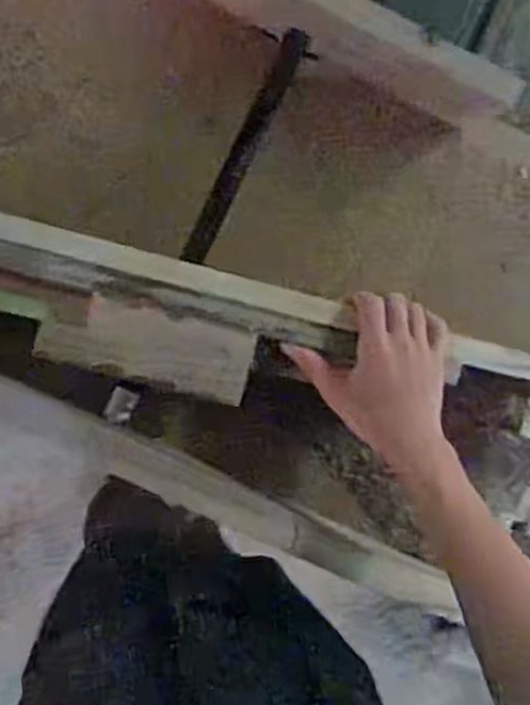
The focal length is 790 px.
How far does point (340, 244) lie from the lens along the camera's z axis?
2.673 ft

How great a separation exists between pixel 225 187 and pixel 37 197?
18.3 cm

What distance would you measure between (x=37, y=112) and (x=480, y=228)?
0.457 meters

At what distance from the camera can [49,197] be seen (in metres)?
0.747

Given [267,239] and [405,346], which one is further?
[267,239]

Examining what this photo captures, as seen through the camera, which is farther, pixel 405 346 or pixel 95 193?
pixel 95 193

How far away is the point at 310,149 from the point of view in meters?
0.779

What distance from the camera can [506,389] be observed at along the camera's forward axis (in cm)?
78.5

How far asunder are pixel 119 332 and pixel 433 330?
0.275m

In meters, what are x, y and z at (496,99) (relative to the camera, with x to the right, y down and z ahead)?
(0.225, -0.247, 0.769)

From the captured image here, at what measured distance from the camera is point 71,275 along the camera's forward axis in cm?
65.7

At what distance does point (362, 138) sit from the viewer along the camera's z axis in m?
0.780

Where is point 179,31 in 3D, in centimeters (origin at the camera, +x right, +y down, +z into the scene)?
(-8.0, -30.4, 72.2)

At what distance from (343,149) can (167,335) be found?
267mm

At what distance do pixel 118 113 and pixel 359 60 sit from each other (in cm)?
23.8

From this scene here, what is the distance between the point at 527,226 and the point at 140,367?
1.397 feet

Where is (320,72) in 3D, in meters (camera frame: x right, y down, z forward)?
(0.054, -0.270, 0.748)

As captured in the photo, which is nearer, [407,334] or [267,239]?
[407,334]

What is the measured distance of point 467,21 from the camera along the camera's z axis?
0.829 meters

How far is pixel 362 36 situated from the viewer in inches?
28.91

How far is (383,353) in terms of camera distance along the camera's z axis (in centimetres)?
68.7
